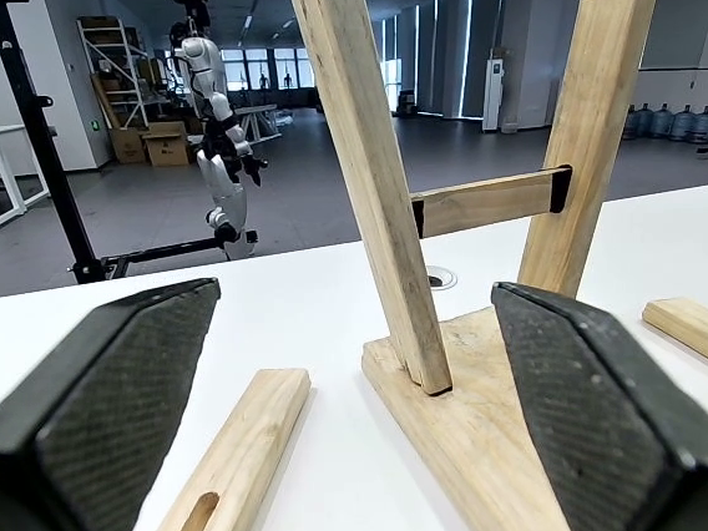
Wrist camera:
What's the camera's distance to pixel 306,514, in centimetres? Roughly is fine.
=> 20 cm.
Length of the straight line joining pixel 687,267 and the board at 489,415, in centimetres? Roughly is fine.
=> 38 cm.
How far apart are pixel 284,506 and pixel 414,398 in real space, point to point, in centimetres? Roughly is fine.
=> 9 cm.
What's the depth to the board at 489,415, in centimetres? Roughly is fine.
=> 21 cm.
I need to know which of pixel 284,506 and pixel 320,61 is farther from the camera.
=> Pixel 284,506.
